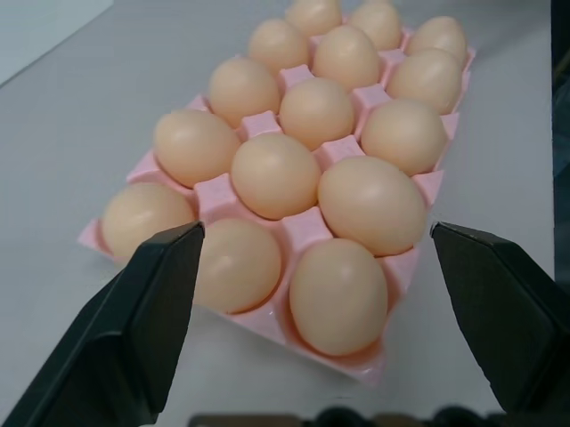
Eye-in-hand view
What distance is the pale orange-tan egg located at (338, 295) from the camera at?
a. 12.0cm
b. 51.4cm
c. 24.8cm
a.
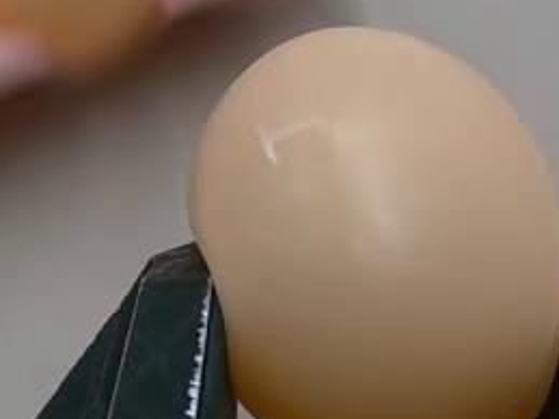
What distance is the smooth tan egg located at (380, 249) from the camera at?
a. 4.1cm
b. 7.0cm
b.
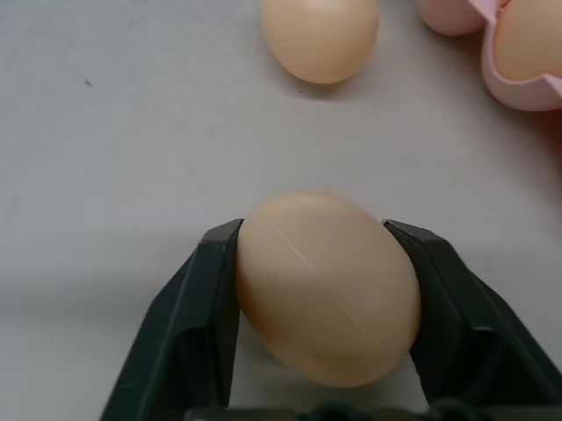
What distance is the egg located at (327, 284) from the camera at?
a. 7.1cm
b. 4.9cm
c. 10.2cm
a.
